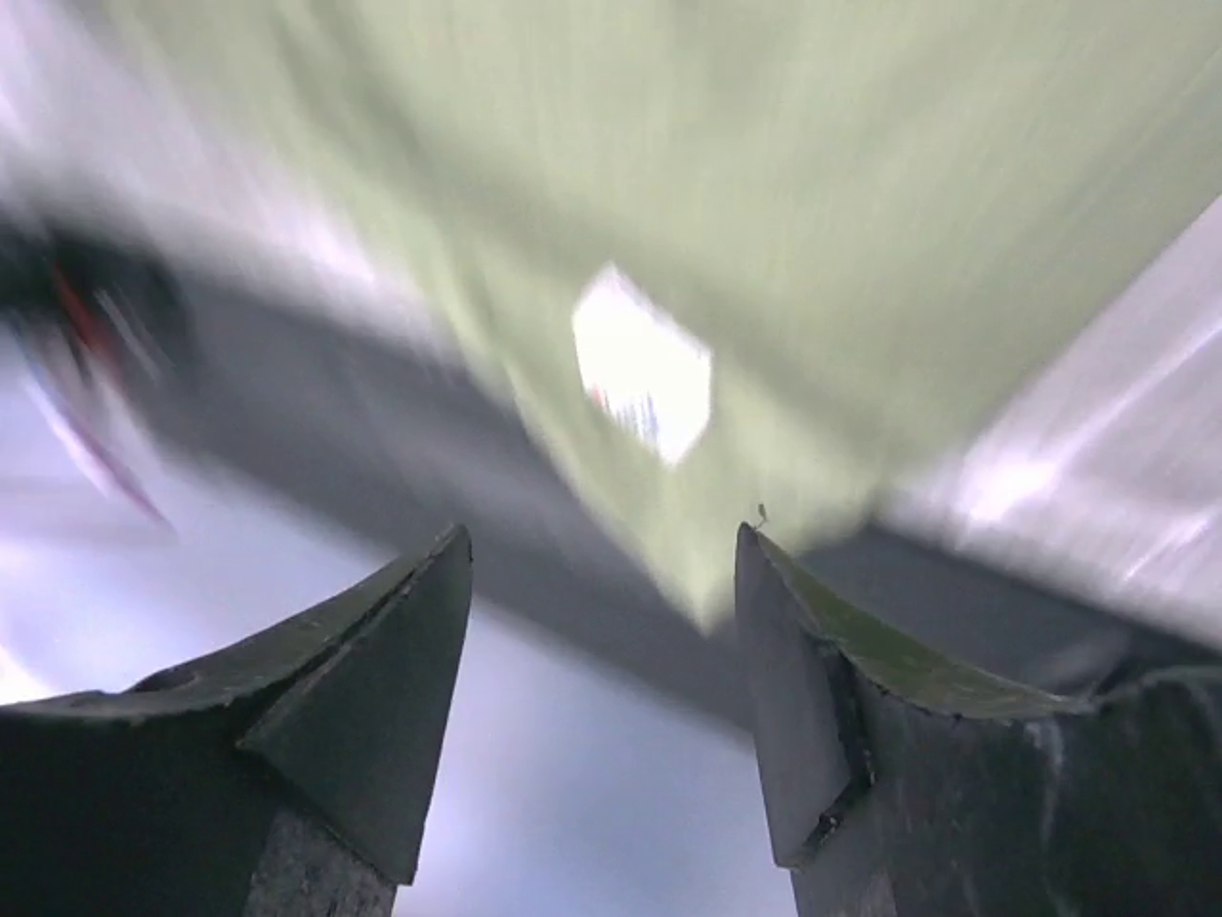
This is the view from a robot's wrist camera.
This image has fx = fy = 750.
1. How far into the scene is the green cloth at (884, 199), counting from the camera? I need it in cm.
~19.1 cm.
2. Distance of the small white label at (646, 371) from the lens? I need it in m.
~0.247 m.
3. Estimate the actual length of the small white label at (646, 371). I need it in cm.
~5.8 cm.
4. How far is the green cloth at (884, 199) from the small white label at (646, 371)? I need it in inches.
~3.5 in.
